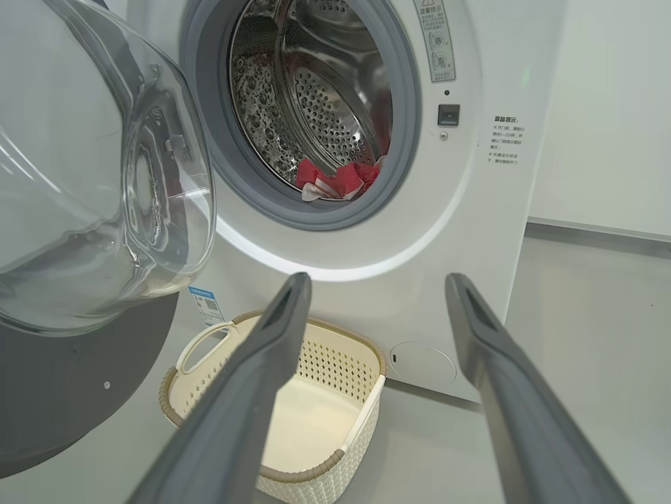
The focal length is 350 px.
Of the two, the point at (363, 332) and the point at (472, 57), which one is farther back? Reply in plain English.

The point at (363, 332), it's more distant.

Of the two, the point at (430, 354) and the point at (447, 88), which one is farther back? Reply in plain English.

The point at (430, 354), it's more distant.

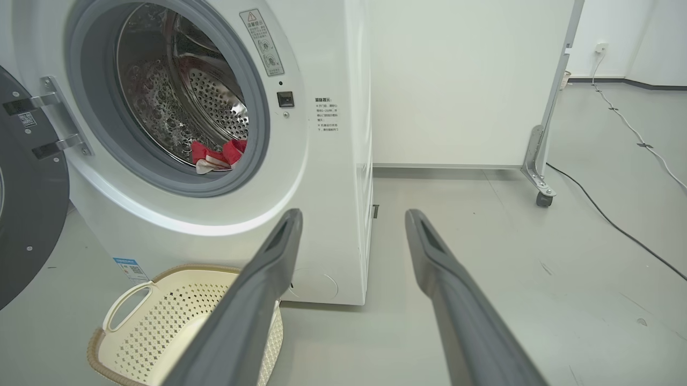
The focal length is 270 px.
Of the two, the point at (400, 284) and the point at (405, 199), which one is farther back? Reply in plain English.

The point at (405, 199), it's more distant.

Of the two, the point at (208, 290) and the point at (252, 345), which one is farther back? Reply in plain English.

The point at (208, 290), it's more distant.

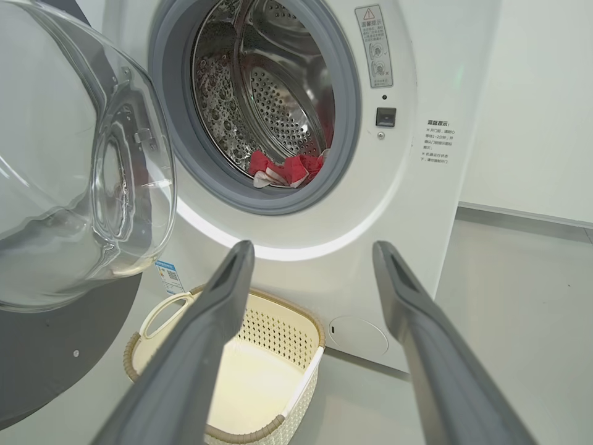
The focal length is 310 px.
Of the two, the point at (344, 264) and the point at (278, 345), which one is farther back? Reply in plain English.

The point at (278, 345), it's more distant.

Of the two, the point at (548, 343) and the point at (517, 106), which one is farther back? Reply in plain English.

The point at (517, 106), it's more distant.

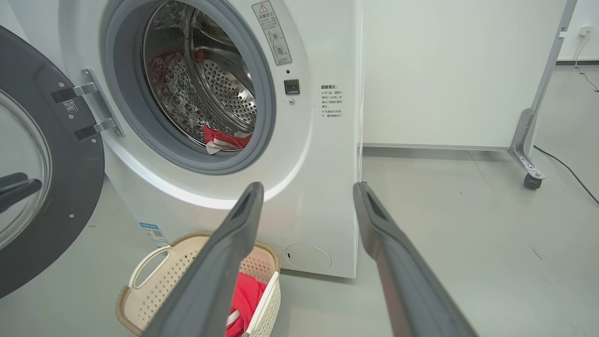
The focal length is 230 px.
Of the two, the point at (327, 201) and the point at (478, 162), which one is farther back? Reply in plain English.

The point at (478, 162), it's more distant.

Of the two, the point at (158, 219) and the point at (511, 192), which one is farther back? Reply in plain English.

The point at (511, 192), it's more distant.

